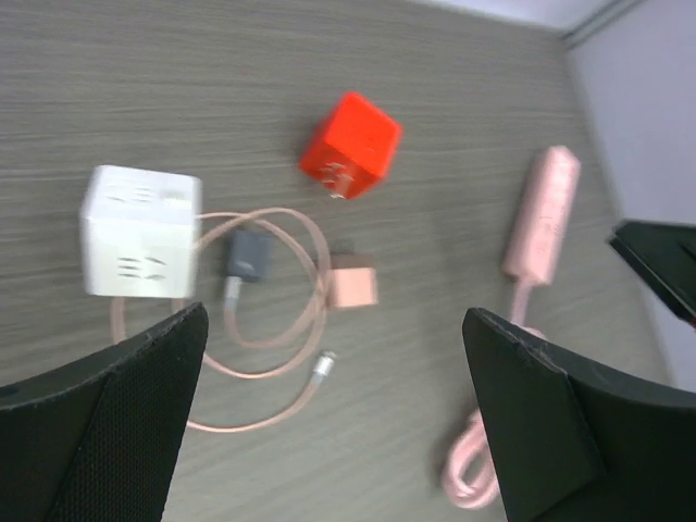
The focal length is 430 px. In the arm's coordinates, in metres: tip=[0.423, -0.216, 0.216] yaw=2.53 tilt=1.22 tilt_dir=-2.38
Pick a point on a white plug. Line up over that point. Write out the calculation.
White plug: at (138, 214)
Spot straight below the gripper: (215, 355)
Offset right in the picture ≈ -0.066 m
Offset up in the picture ≈ 0.070 m
Picture right, in the arm's axes = (cos(yaw), sin(yaw)) = (cos(2.53), sin(2.53)) = (-0.819, 0.574)
Picture up, in the arm's axes = (-sin(yaw), cos(yaw)) = (-0.574, -0.819)
Move = offset right · picture right + offset up · picture up = -0.066 · (-0.819, 0.574) + 0.070 · (-0.574, -0.819) = (0.014, -0.095) m
Goal = tip + move = (0.423, -0.216) + (0.014, -0.095) = (0.437, -0.311) m
Length of the move = √(0.014² + (-0.095)²) = 0.096 m
Already lined up (within 0.02 m)? 0.096 ≥ 0.02, so no
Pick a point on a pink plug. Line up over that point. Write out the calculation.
Pink plug: at (530, 261)
Spot straight below the gripper: (215, 355)
Offset right in the picture ≈ 0.327 m
Offset up in the picture ≈ 0.112 m
Picture right, in the arm's axes = (cos(yaw), sin(yaw)) = (cos(2.53), sin(2.53)) = (-0.819, 0.574)
Picture up, in the arm's axes = (-sin(yaw), cos(yaw)) = (-0.574, -0.819)
Move = offset right · picture right + offset up · picture up = 0.327 · (-0.819, 0.574) + 0.112 · (-0.574, -0.819) = (-0.332, 0.096) m
Goal = tip + move = (0.423, -0.216) + (-0.332, 0.096) = (0.091, -0.120) m
Length of the move = √((-0.332)² + 0.096²) = 0.346 m
Already lined up (within 0.02 m)? 0.346 ≥ 0.02, so no
